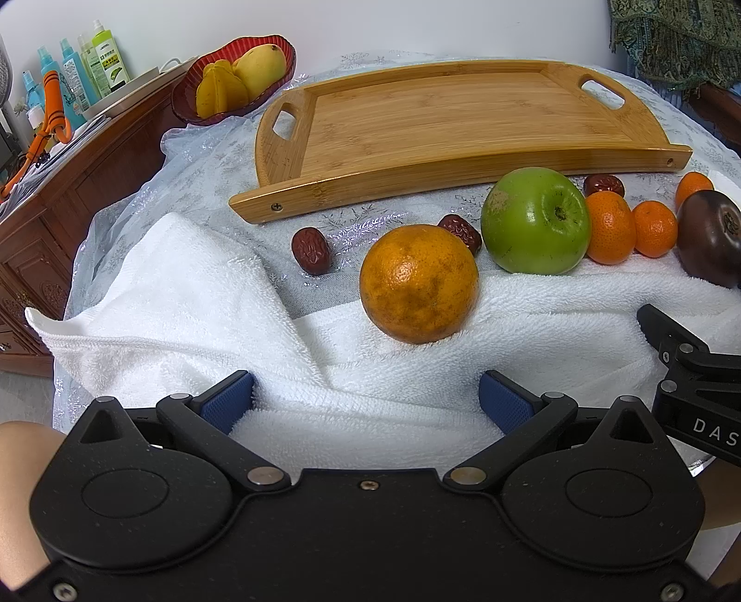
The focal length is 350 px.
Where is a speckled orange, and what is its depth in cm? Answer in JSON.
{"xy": [420, 274], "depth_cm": 13.2}
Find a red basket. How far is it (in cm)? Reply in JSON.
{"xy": [184, 92], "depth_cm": 45.2}
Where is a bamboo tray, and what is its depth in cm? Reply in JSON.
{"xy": [389, 132], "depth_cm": 27.5}
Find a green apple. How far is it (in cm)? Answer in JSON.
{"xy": [536, 226], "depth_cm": 14.2}
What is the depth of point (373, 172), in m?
0.207
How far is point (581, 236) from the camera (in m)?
0.142
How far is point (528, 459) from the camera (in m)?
0.066
